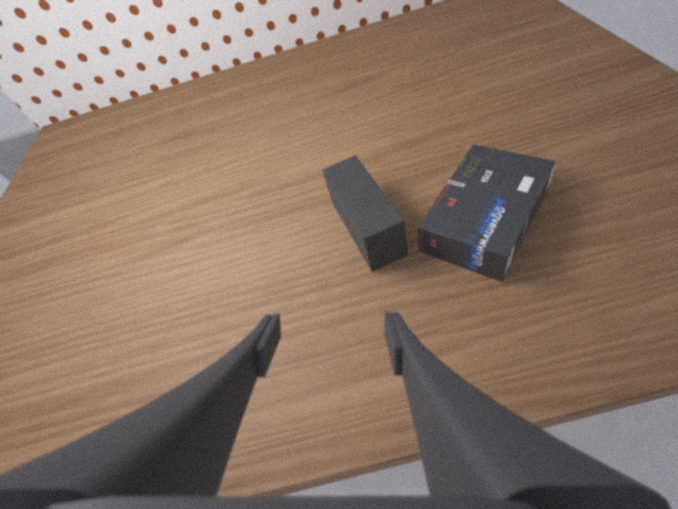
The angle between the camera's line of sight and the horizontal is 50 degrees.
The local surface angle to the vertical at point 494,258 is 0 degrees.
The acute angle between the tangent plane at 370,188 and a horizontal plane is 0 degrees.
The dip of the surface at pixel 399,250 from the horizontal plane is 90 degrees.
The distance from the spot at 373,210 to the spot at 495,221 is 5.4 in.
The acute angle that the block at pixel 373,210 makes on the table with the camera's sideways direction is 69 degrees.
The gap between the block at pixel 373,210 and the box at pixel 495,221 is 0.6 in.
